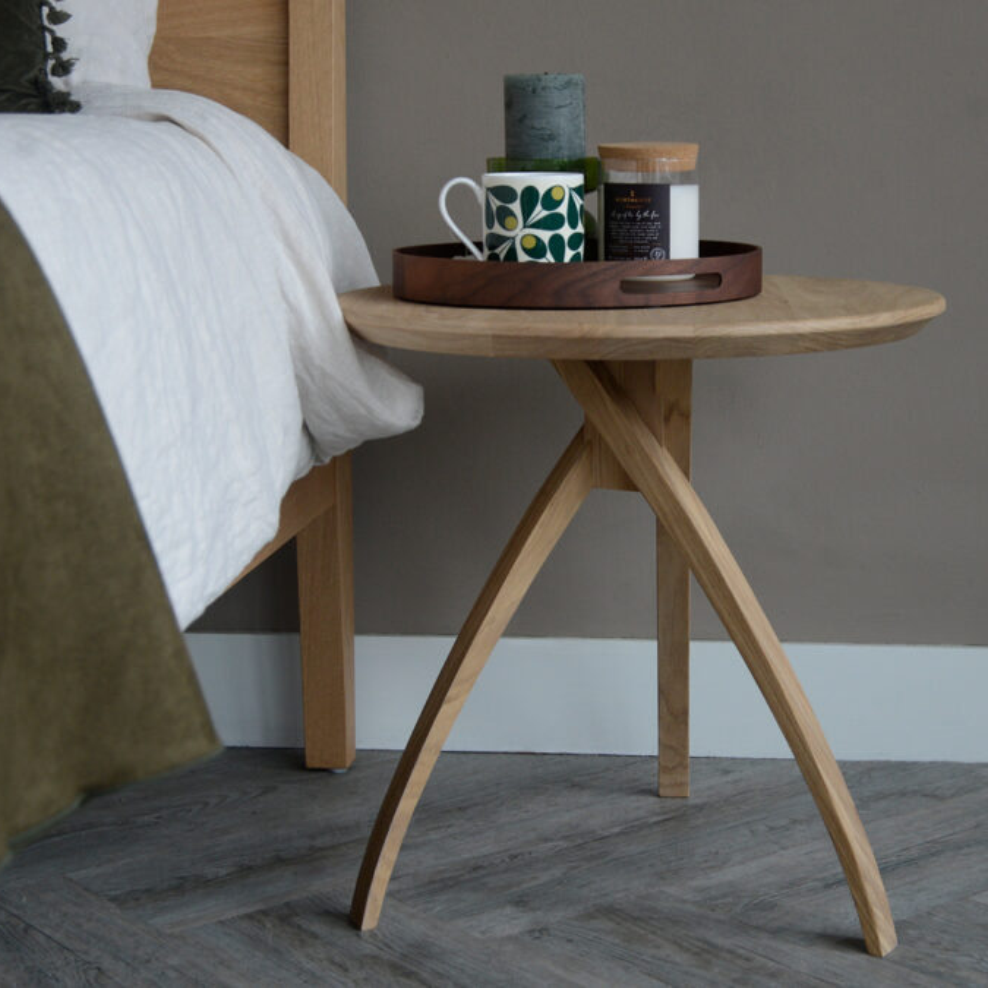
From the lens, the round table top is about 177 cm away.
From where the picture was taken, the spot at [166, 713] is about 142 cm away.
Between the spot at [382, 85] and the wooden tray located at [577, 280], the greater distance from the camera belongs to the spot at [382, 85].
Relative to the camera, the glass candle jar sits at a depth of 193 cm.
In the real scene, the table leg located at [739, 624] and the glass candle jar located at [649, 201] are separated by 37 cm, point to point.
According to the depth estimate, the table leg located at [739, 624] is 191 cm from the camera.
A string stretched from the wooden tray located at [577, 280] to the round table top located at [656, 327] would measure 13 cm.
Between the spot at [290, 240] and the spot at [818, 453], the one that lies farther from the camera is the spot at [818, 453].
